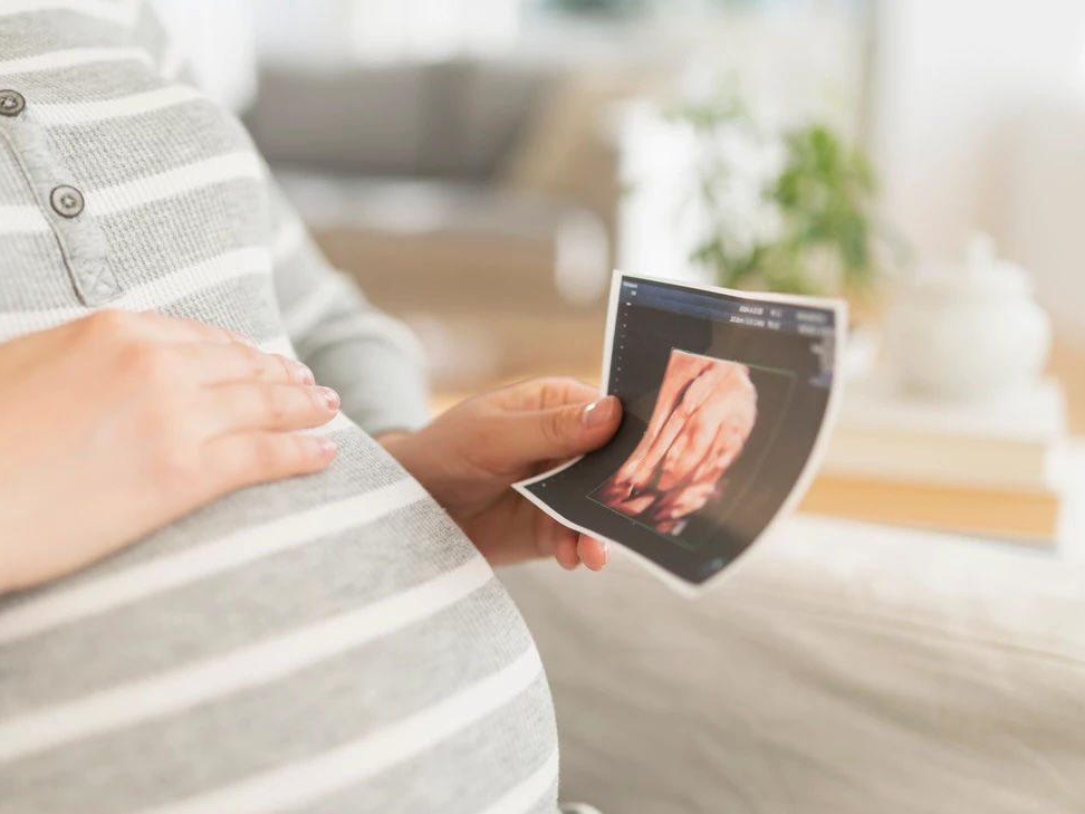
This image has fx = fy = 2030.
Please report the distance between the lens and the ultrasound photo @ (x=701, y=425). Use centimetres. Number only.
77.1
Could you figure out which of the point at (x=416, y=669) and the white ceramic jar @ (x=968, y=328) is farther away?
white ceramic jar @ (x=968, y=328)
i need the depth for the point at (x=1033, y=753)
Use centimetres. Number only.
88.0
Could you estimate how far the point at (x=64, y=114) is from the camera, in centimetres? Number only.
78.7
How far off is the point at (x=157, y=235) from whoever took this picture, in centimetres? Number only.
78.5
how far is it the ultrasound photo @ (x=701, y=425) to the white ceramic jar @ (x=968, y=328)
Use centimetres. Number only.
61.3
